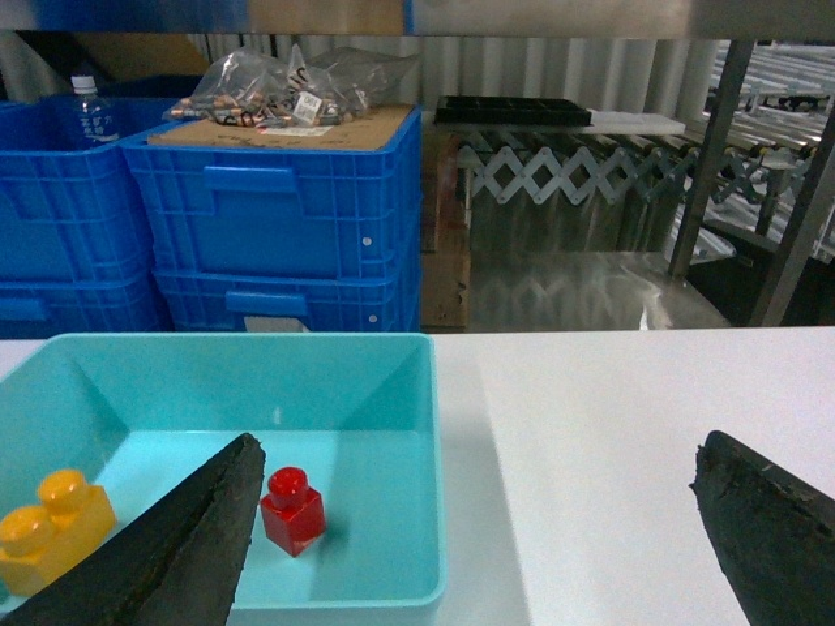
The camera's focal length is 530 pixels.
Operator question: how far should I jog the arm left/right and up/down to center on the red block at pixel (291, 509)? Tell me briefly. Shift 10.1 centimetres to the left and 21.2 centimetres down.
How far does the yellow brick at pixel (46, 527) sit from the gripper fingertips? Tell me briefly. Around 34.1 centimetres, I'd say.
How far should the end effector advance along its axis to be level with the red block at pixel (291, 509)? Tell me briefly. Something like 16.5 centimetres.
